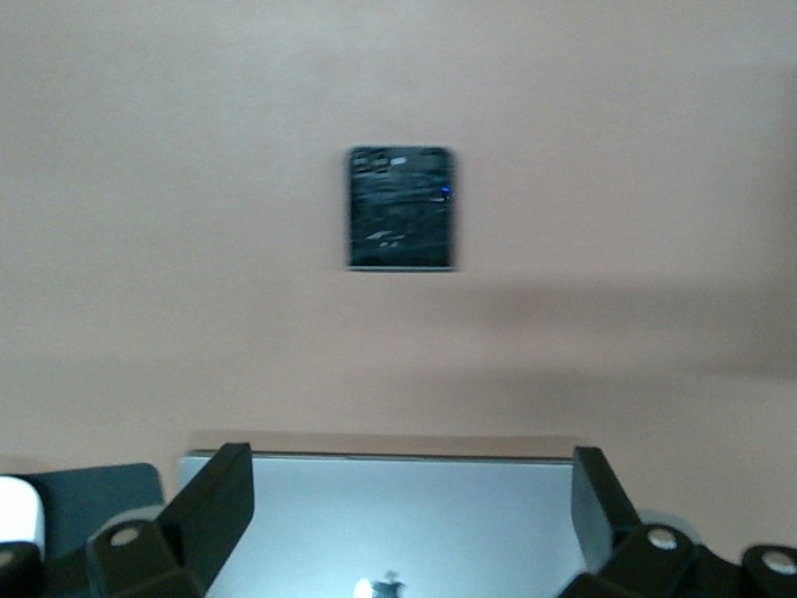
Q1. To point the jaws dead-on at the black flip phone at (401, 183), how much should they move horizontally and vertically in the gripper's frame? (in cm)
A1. 2.3 left; 8.9 up

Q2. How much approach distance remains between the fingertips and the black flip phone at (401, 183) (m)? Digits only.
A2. 0.220

